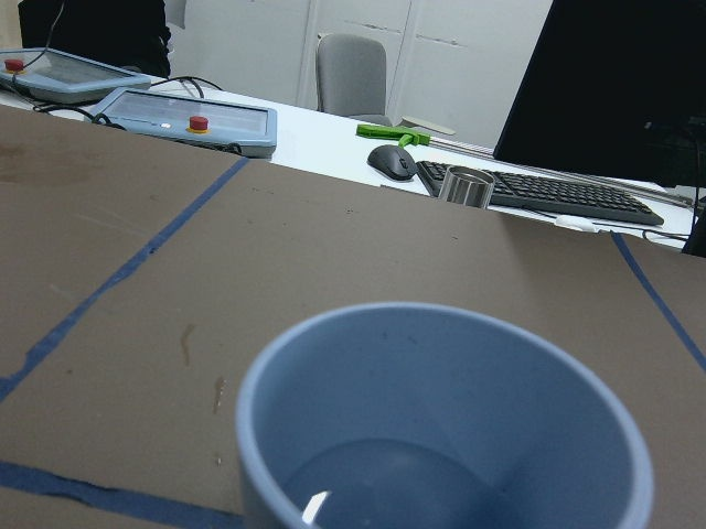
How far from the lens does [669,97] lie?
1.918 ft

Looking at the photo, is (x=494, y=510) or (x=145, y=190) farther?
(x=145, y=190)

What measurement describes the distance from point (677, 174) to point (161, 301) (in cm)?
64.9

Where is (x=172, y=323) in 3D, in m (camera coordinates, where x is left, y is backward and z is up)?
(0.104, -0.293, -0.035)

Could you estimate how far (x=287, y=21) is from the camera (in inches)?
88.44

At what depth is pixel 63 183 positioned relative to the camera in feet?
1.372

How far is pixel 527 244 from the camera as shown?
1.600ft

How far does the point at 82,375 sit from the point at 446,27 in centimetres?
227.9

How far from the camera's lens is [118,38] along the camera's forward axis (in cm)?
144.6

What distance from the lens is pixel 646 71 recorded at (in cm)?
56.1

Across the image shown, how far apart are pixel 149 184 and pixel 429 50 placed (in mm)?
2057

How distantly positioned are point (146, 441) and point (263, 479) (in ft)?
0.334

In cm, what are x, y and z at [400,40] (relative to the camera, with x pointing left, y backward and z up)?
(-20.4, -223.6, 97.7)

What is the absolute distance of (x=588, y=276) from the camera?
1.484ft

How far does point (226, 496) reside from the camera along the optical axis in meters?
0.205

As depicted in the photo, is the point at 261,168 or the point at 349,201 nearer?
the point at 349,201

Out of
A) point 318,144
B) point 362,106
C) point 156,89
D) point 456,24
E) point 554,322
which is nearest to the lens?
point 554,322

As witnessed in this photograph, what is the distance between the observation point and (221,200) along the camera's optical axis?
17.64 inches

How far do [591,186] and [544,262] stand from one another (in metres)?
0.644

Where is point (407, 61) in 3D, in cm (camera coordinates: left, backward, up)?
(-23.7, -227.0, 89.9)

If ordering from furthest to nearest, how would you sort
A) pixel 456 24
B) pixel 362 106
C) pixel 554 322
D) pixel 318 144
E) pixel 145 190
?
pixel 456 24 → pixel 362 106 → pixel 318 144 → pixel 145 190 → pixel 554 322

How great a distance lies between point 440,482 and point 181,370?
0.139m

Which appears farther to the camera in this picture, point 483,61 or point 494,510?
point 483,61
